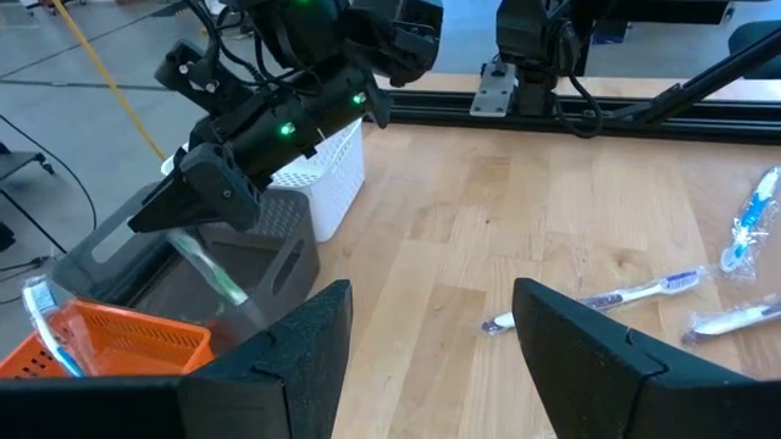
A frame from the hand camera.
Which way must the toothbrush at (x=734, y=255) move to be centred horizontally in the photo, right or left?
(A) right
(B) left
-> B
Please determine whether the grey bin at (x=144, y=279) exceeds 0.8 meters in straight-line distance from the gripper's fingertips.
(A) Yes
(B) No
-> B
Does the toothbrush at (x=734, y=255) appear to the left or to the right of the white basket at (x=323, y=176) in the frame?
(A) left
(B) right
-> B
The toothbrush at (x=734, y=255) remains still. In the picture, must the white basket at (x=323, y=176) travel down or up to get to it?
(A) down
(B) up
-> A
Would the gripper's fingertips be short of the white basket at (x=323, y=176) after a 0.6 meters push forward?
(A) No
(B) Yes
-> A
